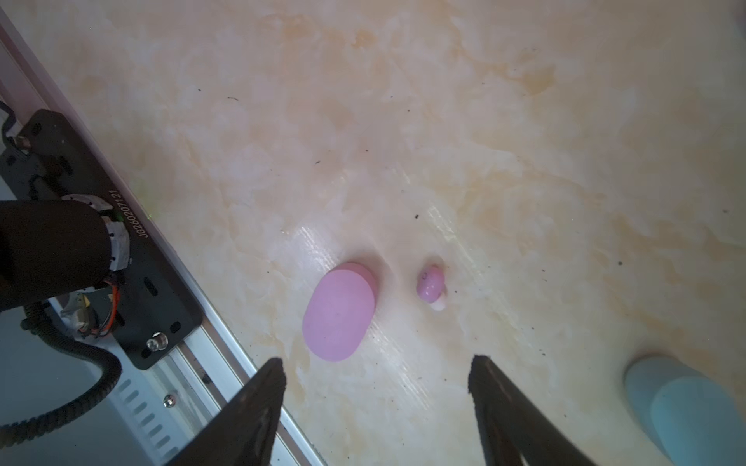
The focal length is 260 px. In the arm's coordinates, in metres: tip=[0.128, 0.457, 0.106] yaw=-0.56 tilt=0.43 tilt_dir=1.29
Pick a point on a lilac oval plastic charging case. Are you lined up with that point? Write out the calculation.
Lilac oval plastic charging case: pixel (339, 313)
Spot straight below the gripper: (393, 294)
Offset right in the picture ~ -0.032 m
Offset up in the picture ~ -0.005 m
Picture right, in the arm's axes = (cos(yaw), sin(yaw)) = (cos(-0.56), sin(-0.56)) = (0.847, -0.531)
Picture up, in the arm's axes = (-sin(yaw), cos(yaw)) = (0.531, 0.847)
Move = offset right * picture right + offset up * picture up = -0.032 * (0.847, -0.531) + (-0.005) * (0.531, 0.847) = (-0.030, 0.013) m
New position = tip + move = (0.128, 0.457) + (-0.030, 0.013) = (0.098, 0.470) m
Distance to move = sqrt((-0.030)**2 + 0.013**2) = 0.033 m
Lined up (within 0.02 m)? 0.033 >= 0.02, so no
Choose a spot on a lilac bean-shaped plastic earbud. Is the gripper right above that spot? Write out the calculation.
Lilac bean-shaped plastic earbud: pixel (430, 287)
Spot straight below the gripper: (393, 294)
Offset right in the picture ~ 0.025 m
Offset up in the picture ~ 0.010 m
Picture right, in the arm's axes = (cos(yaw), sin(yaw)) = (cos(-0.56), sin(-0.56)) = (0.847, -0.531)
Picture up, in the arm's axes = (-sin(yaw), cos(yaw)) = (0.531, 0.847)
Move = offset right * picture right + offset up * picture up = 0.025 * (0.847, -0.531) + 0.010 * (0.531, 0.847) = (0.026, -0.005) m
New position = tip + move = (0.128, 0.457) + (0.026, -0.005) = (0.154, 0.452) m
Distance to move = sqrt(0.026**2 + (-0.005)**2) = 0.026 m
Lined up (within 0.02 m)? 0.026 >= 0.02, so no
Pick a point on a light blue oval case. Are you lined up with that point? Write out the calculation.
Light blue oval case: pixel (682, 407)
Spot straight below the gripper: (393, 294)
Offset right in the picture ~ 0.161 m
Offset up in the picture ~ -0.046 m
Picture right, in the arm's axes = (cos(yaw), sin(yaw)) = (cos(-0.56), sin(-0.56)) = (0.847, -0.531)
Picture up, in the arm's axes = (-sin(yaw), cos(yaw)) = (0.531, 0.847)
Move = offset right * picture right + offset up * picture up = 0.161 * (0.847, -0.531) + (-0.046) * (0.531, 0.847) = (0.112, -0.124) m
New position = tip + move = (0.128, 0.457) + (0.112, -0.124) = (0.240, 0.333) m
Distance to move = sqrt(0.112**2 + (-0.124)**2) = 0.167 m
Lined up (within 0.02 m)? 0.167 >= 0.02, so no
